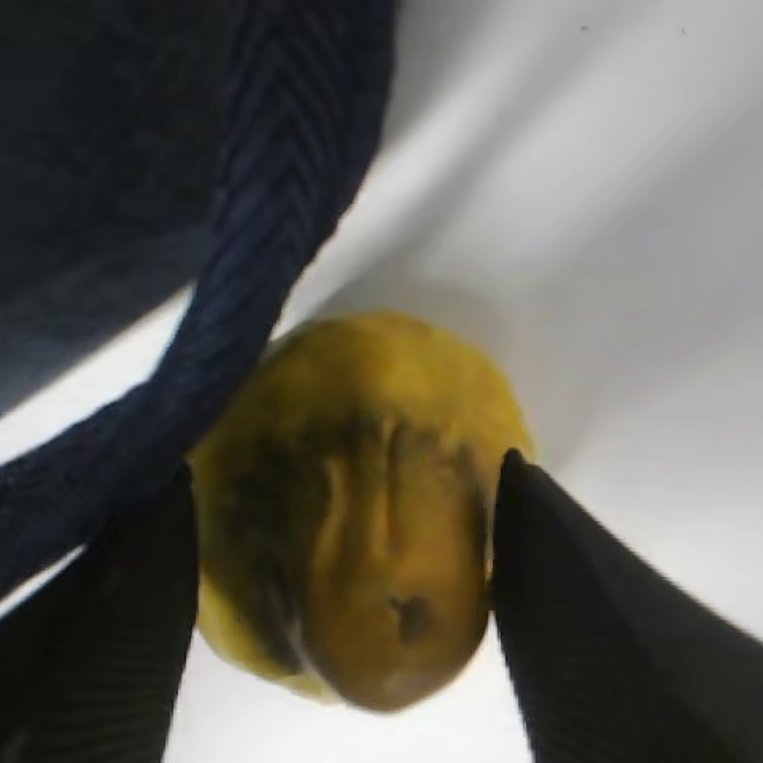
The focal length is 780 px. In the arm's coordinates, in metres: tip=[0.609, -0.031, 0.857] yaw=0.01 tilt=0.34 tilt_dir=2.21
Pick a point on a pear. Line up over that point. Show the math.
Pear: pixel (348, 511)
Spot straight below the gripper: (342, 516)
Error right in the image ≈ 0.002 m
Error up in the image ≈ 0.005 m
Image right, in the arm's axes = (cos(yaw), sin(yaw)) = (cos(0.01), sin(0.01)) = (1.000, 0.010)
Image up, in the arm's axes = (-sin(yaw), cos(yaw)) = (-0.010, 1.000)
Move = error right × image right + error up × image up = 0.002 × (1.000, 0.010) + 0.005 × (-0.010, 1.000) = (0.002, 0.005) m
Goal = tip + move = (0.609, -0.031) + (0.002, 0.005) = (0.611, -0.026) m
Length of the move = √(0.002² + 0.005²) = 0.005 m
Lined up already (within 0.02 m)? 0.005 < 0.02, so yes
